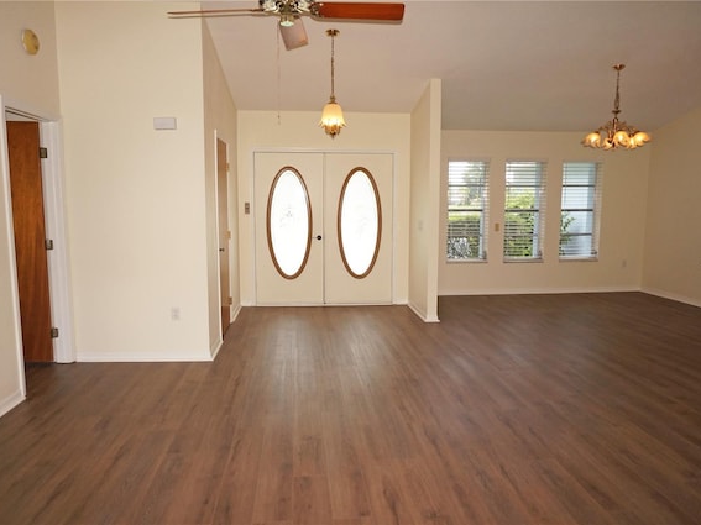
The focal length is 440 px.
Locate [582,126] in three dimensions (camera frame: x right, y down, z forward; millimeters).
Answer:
(3665, -2143, 6991)

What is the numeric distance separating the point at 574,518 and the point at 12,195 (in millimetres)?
4535

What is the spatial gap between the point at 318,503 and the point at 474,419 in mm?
1289

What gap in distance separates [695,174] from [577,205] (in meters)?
1.59

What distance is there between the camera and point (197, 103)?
391cm

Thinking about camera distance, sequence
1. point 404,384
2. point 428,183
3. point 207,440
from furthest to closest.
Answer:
1. point 428,183
2. point 404,384
3. point 207,440

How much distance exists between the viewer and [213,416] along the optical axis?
2.94 meters

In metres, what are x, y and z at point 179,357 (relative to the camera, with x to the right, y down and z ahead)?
(-1.56, 0.87, 4.06)

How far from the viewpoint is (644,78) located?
5.44m

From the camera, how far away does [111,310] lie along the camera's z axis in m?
4.01

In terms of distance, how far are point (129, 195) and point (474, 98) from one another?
4.37m

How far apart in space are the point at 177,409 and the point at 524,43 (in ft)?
15.2

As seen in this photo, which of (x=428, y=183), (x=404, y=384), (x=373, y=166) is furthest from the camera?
(x=373, y=166)

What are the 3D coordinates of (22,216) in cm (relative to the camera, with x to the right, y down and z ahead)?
(-276, -39, 375)

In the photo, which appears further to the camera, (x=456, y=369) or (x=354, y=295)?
(x=354, y=295)

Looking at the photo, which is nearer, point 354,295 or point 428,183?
point 428,183

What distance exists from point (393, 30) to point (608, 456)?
155 inches

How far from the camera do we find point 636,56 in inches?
192

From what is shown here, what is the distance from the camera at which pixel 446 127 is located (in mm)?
6939

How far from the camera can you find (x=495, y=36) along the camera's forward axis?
4.39m

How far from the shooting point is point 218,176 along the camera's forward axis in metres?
4.69

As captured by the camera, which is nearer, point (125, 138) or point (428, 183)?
point (125, 138)

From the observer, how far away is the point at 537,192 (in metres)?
7.33
